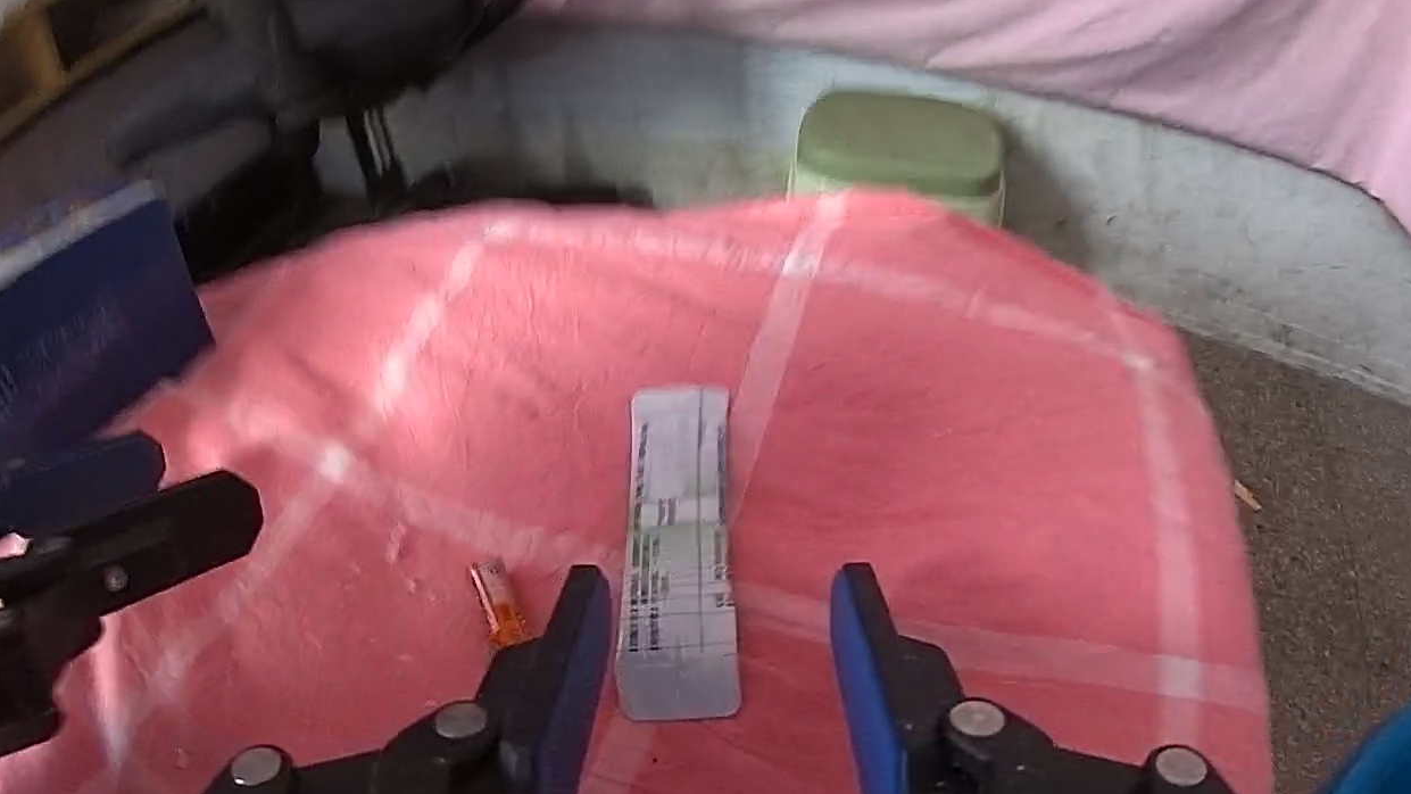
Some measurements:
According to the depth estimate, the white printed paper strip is 137 mm from the camera.
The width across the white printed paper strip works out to 21 mm.
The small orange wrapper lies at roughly 136 mm from the camera.
